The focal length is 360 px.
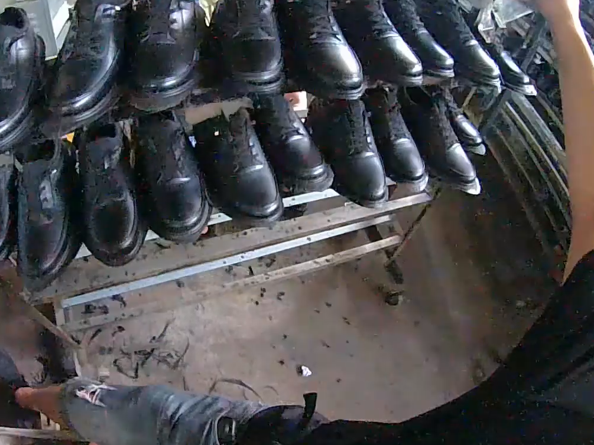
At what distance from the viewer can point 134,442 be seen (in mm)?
513

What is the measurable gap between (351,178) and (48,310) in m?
0.944

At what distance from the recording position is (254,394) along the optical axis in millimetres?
1124

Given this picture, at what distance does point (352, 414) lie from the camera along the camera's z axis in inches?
44.97

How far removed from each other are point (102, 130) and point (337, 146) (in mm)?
432

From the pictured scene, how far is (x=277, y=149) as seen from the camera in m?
0.640

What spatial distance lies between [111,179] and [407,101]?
0.650 m

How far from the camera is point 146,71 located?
411mm

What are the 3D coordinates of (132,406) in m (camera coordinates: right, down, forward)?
(-0.284, 0.325, 0.530)

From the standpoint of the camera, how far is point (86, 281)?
90.9cm

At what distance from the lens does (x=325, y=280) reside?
139.2cm

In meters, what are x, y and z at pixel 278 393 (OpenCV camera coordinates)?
(-0.052, 0.580, 1.134)

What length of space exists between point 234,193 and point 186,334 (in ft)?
2.608

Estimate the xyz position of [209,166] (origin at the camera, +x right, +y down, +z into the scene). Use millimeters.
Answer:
(-149, -96, 603)

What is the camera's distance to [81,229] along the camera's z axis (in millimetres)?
503

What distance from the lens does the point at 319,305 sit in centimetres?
135.5
